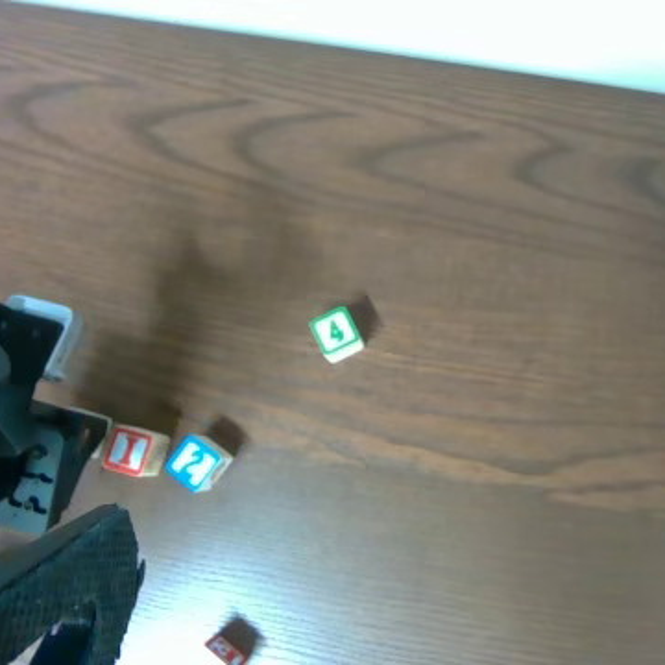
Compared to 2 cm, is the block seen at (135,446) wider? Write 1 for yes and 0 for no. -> 1
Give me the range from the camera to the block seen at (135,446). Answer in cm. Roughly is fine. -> 43 cm.
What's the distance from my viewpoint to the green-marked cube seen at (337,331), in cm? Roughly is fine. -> 44 cm.
